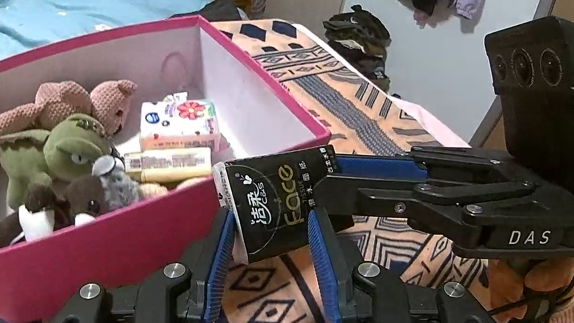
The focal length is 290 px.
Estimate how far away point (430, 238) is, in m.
0.275
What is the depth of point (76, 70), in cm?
26.4
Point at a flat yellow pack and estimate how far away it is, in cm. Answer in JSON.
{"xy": [169, 161], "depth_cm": 22.0}
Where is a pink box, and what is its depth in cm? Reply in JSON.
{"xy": [52, 262], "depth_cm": 11.3}
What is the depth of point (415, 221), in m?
0.105
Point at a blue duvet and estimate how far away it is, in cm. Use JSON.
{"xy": [75, 4], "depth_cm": 89.8}
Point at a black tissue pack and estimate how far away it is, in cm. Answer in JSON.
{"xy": [276, 202], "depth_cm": 12.4}
